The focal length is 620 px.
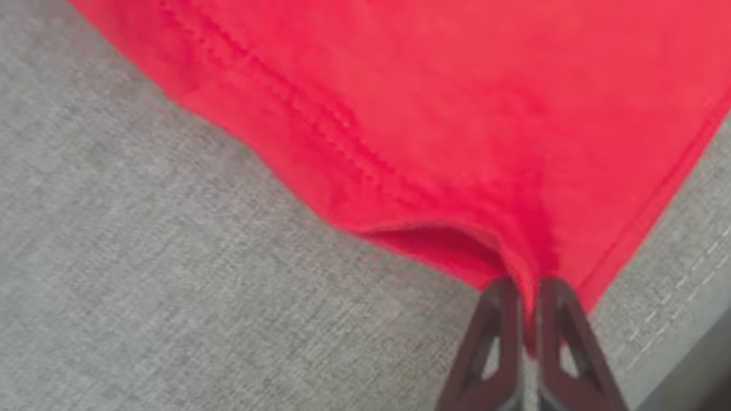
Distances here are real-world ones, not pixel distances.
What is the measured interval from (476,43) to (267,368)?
0.275 ft

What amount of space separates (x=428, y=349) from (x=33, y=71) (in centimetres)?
10.2

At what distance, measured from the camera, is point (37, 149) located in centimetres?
15.3

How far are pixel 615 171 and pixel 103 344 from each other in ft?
0.384

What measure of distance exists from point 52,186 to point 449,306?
0.087m

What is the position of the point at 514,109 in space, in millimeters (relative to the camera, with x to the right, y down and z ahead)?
(30, -20, 128)

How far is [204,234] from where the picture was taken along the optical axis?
0.148 metres

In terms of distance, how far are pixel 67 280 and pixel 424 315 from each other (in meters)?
0.076

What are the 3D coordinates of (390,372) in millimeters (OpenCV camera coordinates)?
(5, 37, 141)

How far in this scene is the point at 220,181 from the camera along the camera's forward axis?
14.8cm

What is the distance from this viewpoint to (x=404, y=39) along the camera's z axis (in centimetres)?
13.1

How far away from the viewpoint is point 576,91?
0.128 metres

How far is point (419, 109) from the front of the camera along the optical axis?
0.129 metres

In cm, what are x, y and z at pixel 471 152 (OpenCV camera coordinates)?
(2.1, -1.1, 12.7)

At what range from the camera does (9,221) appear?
15.4cm

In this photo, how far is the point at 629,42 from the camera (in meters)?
0.127

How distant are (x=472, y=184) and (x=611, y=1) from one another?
49mm

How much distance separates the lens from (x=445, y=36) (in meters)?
0.130
